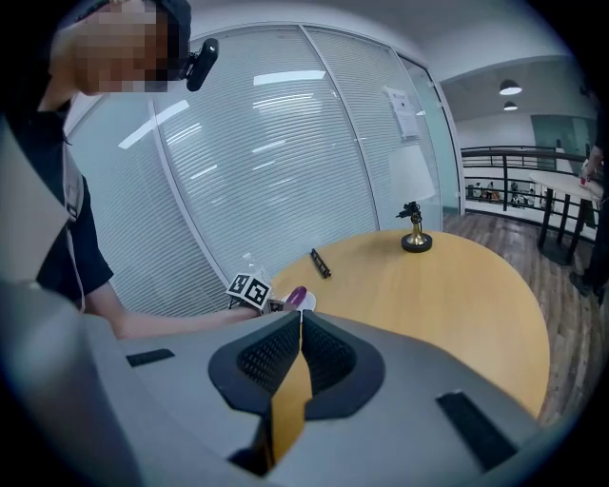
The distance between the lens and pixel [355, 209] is 36.5 inches.
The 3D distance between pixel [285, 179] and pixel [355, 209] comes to 19.5 inches.
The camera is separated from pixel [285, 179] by 29.4 inches.
